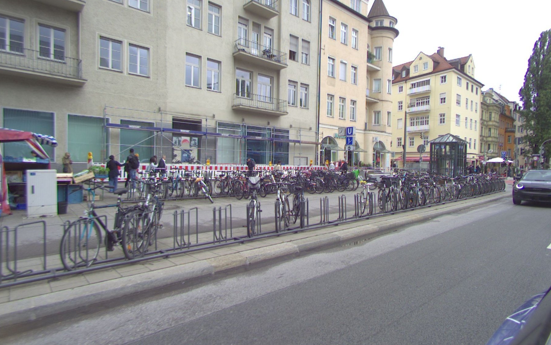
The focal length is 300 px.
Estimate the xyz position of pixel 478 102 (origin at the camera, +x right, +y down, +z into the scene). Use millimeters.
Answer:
(40139, -13386, 60255)

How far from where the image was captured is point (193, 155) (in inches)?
832

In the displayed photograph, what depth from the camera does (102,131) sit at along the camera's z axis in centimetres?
1704

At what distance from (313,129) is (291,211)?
2219 centimetres

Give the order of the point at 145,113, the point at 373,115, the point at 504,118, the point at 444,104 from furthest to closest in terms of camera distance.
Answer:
the point at 504,118, the point at 444,104, the point at 373,115, the point at 145,113

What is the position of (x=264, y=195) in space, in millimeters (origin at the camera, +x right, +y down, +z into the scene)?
(-484, 911, 12755)

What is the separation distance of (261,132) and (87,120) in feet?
42.2

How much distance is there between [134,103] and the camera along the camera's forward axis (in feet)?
60.6

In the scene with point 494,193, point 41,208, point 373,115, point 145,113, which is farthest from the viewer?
point 373,115

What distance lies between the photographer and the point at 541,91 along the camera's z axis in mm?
65159

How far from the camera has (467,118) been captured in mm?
56867

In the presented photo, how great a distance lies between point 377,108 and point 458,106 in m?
25.9

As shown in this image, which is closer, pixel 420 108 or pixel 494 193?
pixel 494 193

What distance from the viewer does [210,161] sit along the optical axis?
21995 millimetres

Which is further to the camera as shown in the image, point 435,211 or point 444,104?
point 444,104

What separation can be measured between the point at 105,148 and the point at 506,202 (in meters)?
19.9

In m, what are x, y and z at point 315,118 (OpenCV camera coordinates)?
(3.86, -5.03, 29.28)

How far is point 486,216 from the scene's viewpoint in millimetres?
9475

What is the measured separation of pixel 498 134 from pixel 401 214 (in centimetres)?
7324

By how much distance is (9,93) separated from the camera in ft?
48.1

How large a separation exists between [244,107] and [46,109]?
12.1 m

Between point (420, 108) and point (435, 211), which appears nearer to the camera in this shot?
point (435, 211)

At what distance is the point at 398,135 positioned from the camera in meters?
61.5
